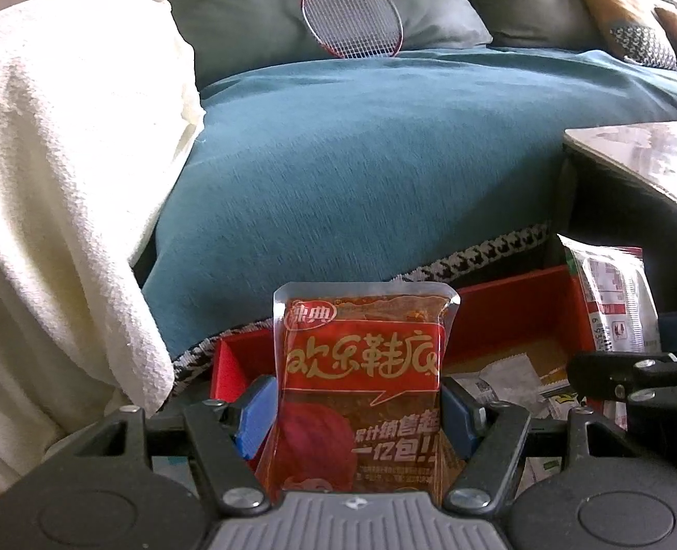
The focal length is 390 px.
Input: Estimate depth: the red box at (508, 302). Use cm.
Output: 26.1 cm.
Input: Let me know the depth of the teal sofa throw at (352, 152). Use cm.
Output: It's 26.1 cm away.
Input: need distance the surface at (197, 140) to the cream blanket at (42, 183)
Use cm.
Output: Approximately 21.3 cm.
Input: Verify: the cream blanket at (42, 183) has smaller depth from the camera than the spicy snack packet at (361, 390). Yes or no?
Output: no
Input: Figure out whether the surface at (76, 270) or the surface at (43, 172) is nearer the camera.
Output: The nearer one is the surface at (43, 172).
